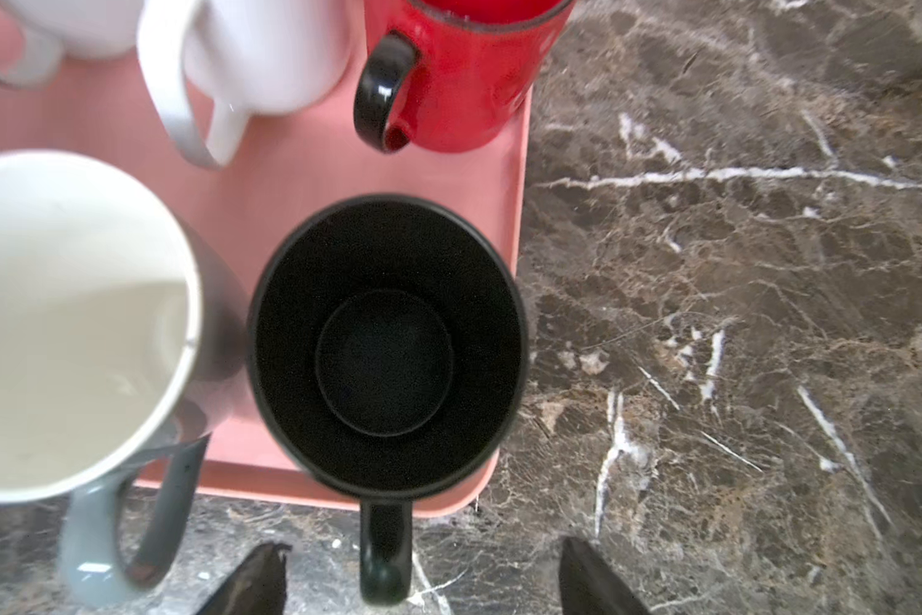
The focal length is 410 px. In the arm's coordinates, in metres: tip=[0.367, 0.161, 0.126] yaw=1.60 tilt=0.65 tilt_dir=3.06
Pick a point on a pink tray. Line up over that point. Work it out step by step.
Pink tray: pixel (502, 172)
Where the gripper would land: (407, 522)
Error right in the picture ≈ 0.056 m
Error up in the picture ≈ 0.151 m
Picture right, in the arm's axes = (cos(yaw), sin(yaw)) = (cos(1.60), sin(1.60)) = (-0.029, 1.000)
Picture up, in the arm's axes = (-sin(yaw), cos(yaw)) = (-1.000, -0.029)
Move = error right · picture right + error up · picture up = 0.056 · (-0.029, 1.000) + 0.151 · (-1.000, -0.029) = (-0.153, 0.052) m
Goal = tip + move = (0.367, 0.161) + (-0.153, 0.052) = (0.214, 0.213) m
Distance to move = √((-0.153)² + 0.052²) = 0.162 m
Lined up before moving (within 0.02 m)? 0.162 ≥ 0.02, so no
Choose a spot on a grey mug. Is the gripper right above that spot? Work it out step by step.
Grey mug: pixel (15, 326)
Where the gripper would land: (407, 522)
Error right in the picture ≈ -0.124 m
Error up in the picture ≈ 0.057 m
Picture right, in the arm's axes = (cos(yaw), sin(yaw)) = (cos(1.60), sin(1.60)) = (-0.029, 1.000)
Picture up, in the arm's axes = (-sin(yaw), cos(yaw)) = (-1.000, -0.029)
Move = error right · picture right + error up · picture up = -0.124 · (-0.029, 1.000) + 0.057 · (-1.000, -0.029) = (-0.053, -0.126) m
Goal = tip + move = (0.367, 0.161) + (-0.053, -0.126) = (0.314, 0.035) m
Distance to move = √((-0.053)² + (-0.126)²) = 0.137 m
Lined up (within 0.02 m)? 0.137 ≥ 0.02, so no
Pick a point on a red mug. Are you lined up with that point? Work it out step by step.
Red mug: pixel (457, 57)
Where the gripper would land: (407, 522)
Error right in the picture ≈ 0.017 m
Error up in the picture ≈ 0.153 m
Picture right, in the arm's axes = (cos(yaw), sin(yaw)) = (cos(1.60), sin(1.60)) = (-0.029, 1.000)
Picture up, in the arm's axes = (-sin(yaw), cos(yaw)) = (-1.000, -0.029)
Move = error right · picture right + error up · picture up = 0.017 · (-0.029, 1.000) + 0.153 · (-1.000, -0.029) = (-0.153, 0.013) m
Goal = tip + move = (0.367, 0.161) + (-0.153, 0.013) = (0.214, 0.174) m
Distance to move = √((-0.153)² + 0.013²) = 0.154 m
Lined up (within 0.02 m)? 0.154 ≥ 0.02, so no
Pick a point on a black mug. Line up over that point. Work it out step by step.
Black mug: pixel (386, 344)
Where the gripper would land: (407, 522)
Error right in the picture ≈ -0.007 m
Error up in the picture ≈ 0.060 m
Picture right, in the arm's axes = (cos(yaw), sin(yaw)) = (cos(1.60), sin(1.60)) = (-0.029, 1.000)
Picture up, in the arm's axes = (-sin(yaw), cos(yaw)) = (-1.000, -0.029)
Move = error right · picture right + error up · picture up = -0.007 · (-0.029, 1.000) + 0.060 · (-1.000, -0.029) = (-0.060, -0.009) m
Goal = tip + move = (0.367, 0.161) + (-0.060, -0.009) = (0.307, 0.152) m
Distance to move = √((-0.060)² + (-0.009)²) = 0.061 m
Lined up before moving (within 0.02 m)? 0.061 ≥ 0.02, so no
